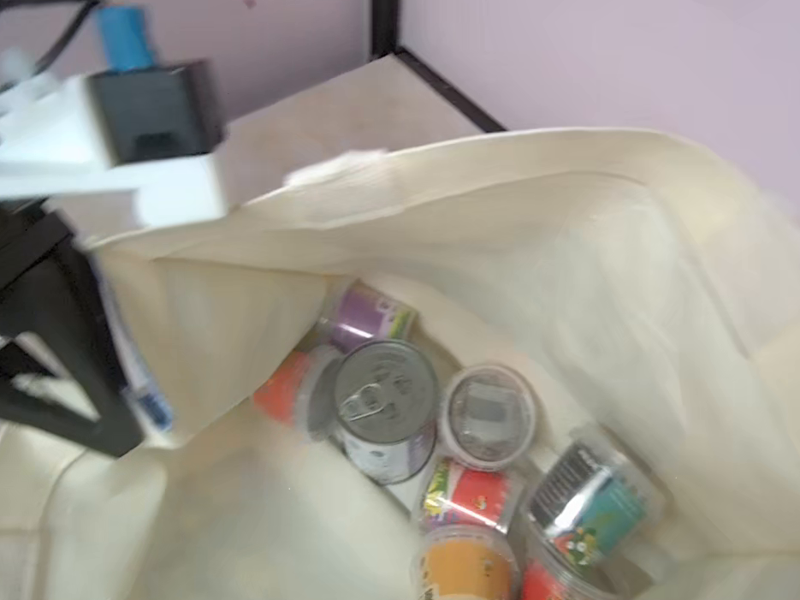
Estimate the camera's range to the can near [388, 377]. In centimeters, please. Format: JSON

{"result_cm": 40.9}

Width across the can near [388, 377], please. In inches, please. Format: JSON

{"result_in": 2.7}

